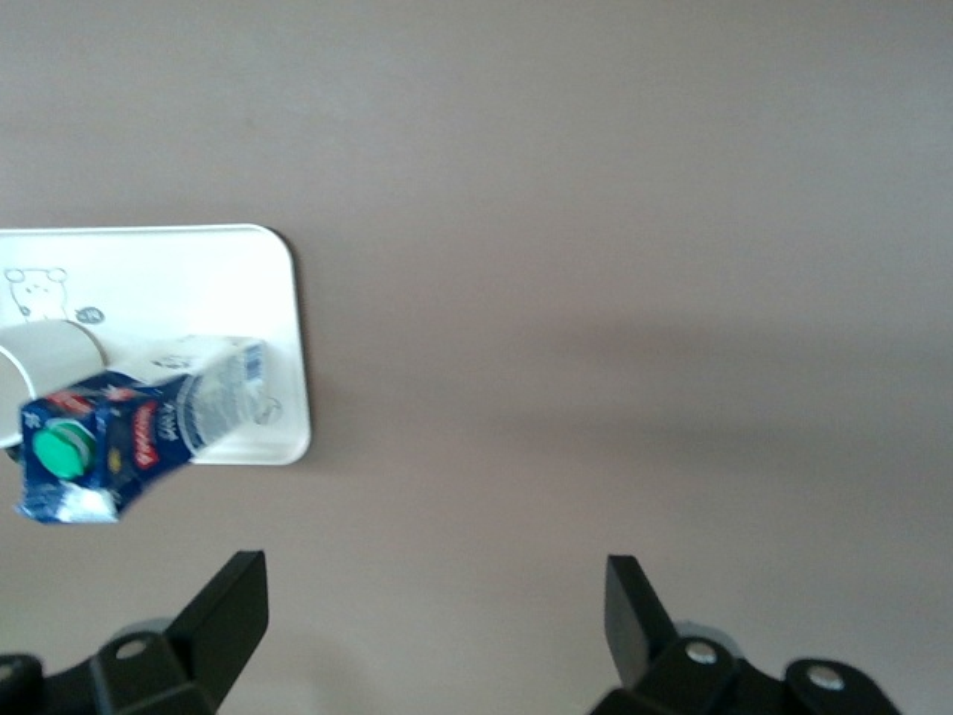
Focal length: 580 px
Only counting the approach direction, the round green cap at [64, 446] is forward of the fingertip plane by 16.9 cm.
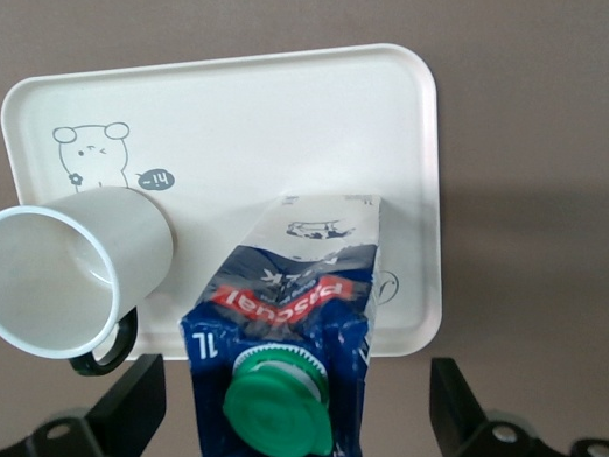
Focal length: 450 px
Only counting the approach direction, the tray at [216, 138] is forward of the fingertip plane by 16.9 cm.
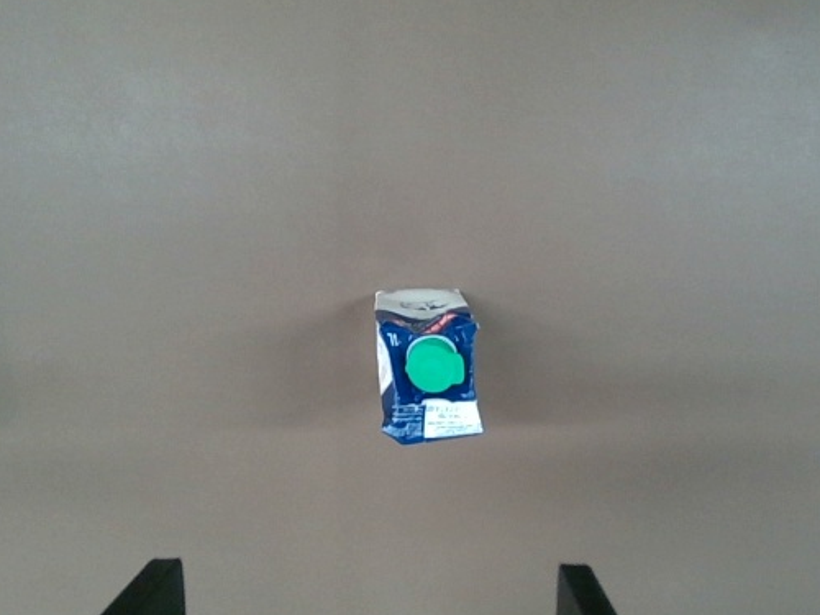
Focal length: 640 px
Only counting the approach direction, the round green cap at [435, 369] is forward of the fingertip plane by 22.2 cm.
